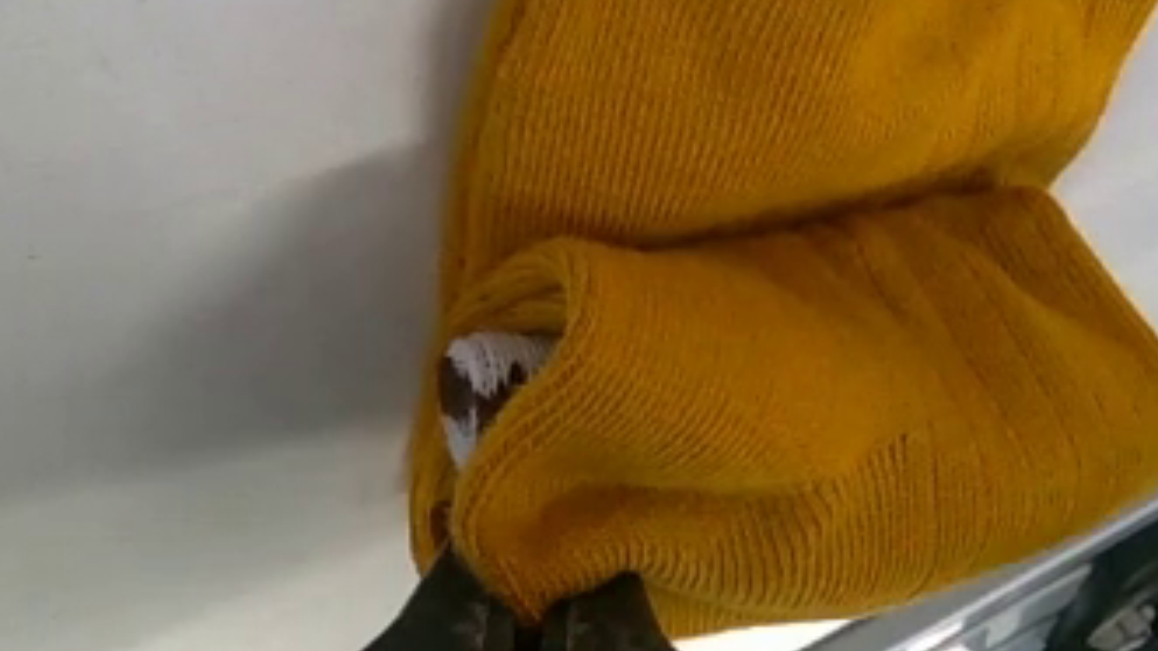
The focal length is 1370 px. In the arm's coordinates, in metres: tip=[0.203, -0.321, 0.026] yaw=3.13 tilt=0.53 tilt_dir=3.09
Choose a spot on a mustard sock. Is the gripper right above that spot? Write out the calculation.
Mustard sock: pixel (823, 15)
Where the gripper would land: (480, 441)
Offset right in the image ≈ 0.027 m
Offset up in the image ≈ 0.057 m
Image right, in the arm's axes = (cos(yaw), sin(yaw)) = (cos(3.13), sin(3.13)) = (-1.000, 0.012)
Image up, in the arm's axes = (-sin(yaw), cos(yaw)) = (-0.012, -1.000)
Move = offset right × image right + offset up × image up = 0.027 × (-1.000, 0.012) + 0.057 × (-0.012, -1.000) = (-0.028, -0.057) m
Target = tip + move = (0.203, -0.321) + (-0.028, -0.057) = (0.175, -0.378) m
Distance to move = √((-0.028)² + (-0.057)²) = 0.064 m
Lined up (within 0.02 m)? 0.064 ≥ 0.02, so no
